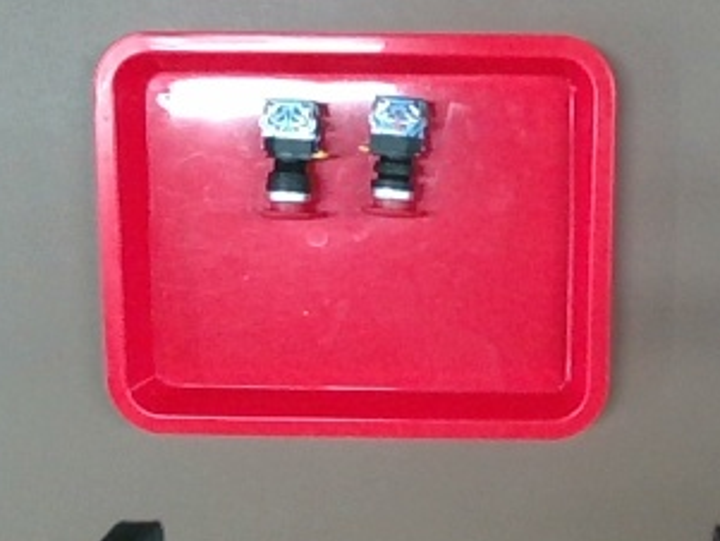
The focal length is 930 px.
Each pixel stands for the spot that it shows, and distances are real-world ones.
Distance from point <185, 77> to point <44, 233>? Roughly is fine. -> 14 cm
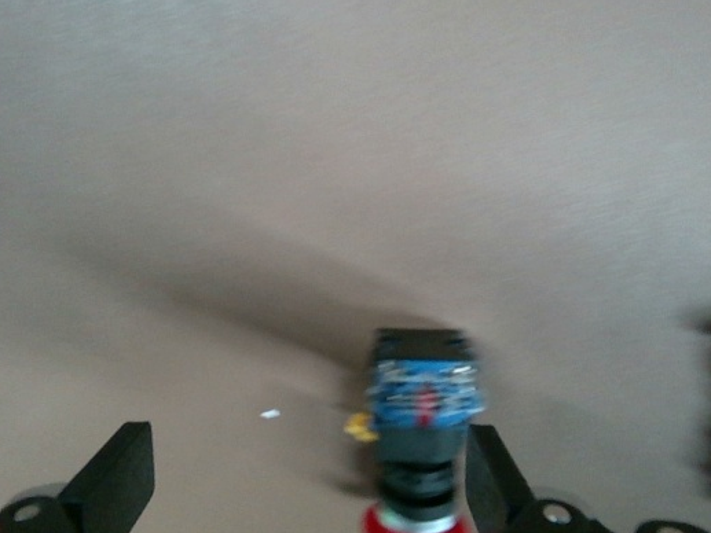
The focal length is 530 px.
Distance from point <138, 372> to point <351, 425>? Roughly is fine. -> 8 cm
